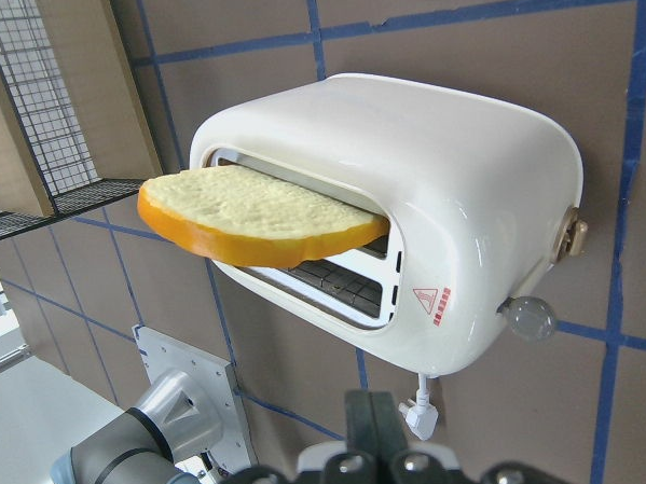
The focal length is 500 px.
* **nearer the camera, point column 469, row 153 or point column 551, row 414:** Point column 469, row 153.
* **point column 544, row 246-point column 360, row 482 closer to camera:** Point column 360, row 482.
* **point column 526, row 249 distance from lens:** 26.4 centimeters.
